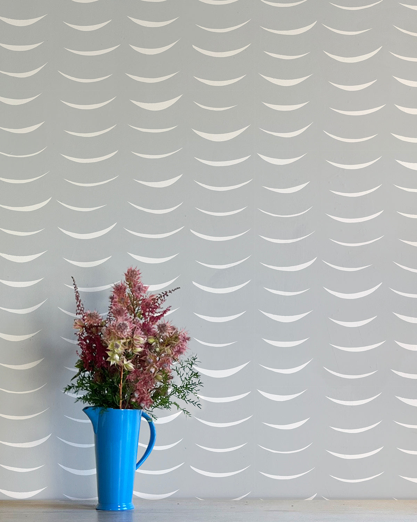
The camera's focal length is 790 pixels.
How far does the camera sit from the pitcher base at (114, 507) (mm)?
around 1714 millimetres
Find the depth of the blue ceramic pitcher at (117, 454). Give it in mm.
around 1707 millimetres
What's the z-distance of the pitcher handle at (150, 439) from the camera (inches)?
around 70 inches
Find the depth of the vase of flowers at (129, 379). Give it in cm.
around 171 centimetres
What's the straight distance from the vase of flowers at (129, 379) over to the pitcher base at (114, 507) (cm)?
around 28 centimetres
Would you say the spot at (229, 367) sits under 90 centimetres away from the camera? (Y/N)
N
